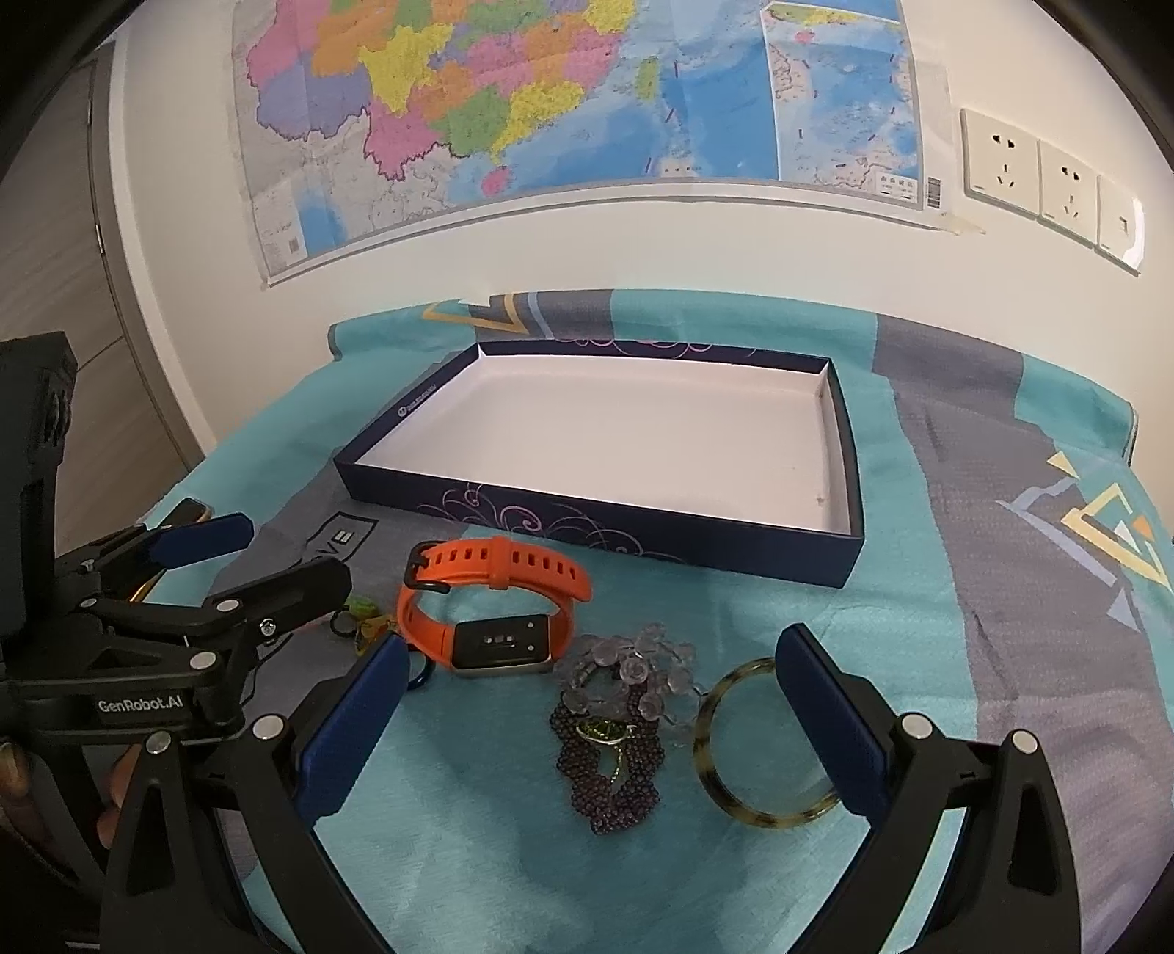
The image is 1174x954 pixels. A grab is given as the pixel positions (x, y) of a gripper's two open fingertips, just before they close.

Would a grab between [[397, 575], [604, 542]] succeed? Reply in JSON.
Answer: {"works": false, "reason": "slips"}

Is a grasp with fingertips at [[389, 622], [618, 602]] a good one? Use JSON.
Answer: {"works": true}

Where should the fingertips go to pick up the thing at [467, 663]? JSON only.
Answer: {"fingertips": [[389, 622], [612, 583]]}

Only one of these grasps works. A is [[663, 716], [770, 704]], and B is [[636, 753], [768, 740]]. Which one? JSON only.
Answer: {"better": "B", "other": "slips"}

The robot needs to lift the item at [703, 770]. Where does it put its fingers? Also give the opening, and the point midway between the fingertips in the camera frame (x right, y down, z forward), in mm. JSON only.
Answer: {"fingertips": [[663, 744], [747, 747]], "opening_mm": 28, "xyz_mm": [39, 80, 132]}

